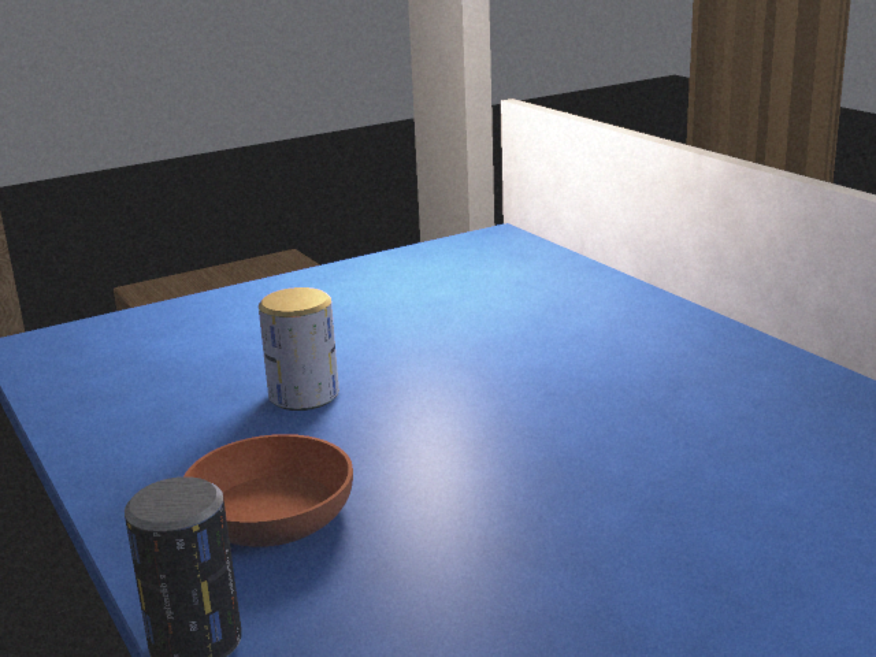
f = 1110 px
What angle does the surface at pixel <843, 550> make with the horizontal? 0 degrees
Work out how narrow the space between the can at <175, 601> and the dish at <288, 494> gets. 7 cm
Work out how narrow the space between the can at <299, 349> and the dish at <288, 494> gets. 11 cm
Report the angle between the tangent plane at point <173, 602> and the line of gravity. 0 degrees
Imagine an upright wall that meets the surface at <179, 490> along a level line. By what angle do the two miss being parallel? 90 degrees
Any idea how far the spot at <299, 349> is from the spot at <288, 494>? 18 cm
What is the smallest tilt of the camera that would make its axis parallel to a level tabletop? 23 degrees
